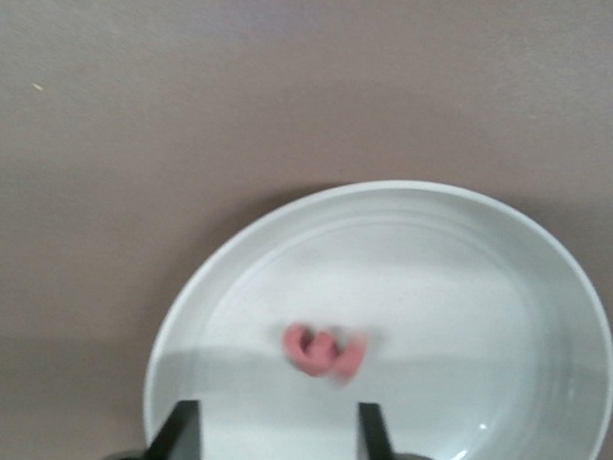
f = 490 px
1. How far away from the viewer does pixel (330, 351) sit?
8.4 in.
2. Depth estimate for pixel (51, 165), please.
7.9 in.
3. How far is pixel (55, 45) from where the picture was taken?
7.5 in.
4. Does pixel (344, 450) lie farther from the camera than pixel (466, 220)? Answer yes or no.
Yes.
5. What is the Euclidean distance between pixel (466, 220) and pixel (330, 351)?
3.2 in.
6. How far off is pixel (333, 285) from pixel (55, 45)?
5.7 in.
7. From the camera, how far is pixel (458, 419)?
9.0 in.
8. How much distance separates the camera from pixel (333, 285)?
8.3 in.
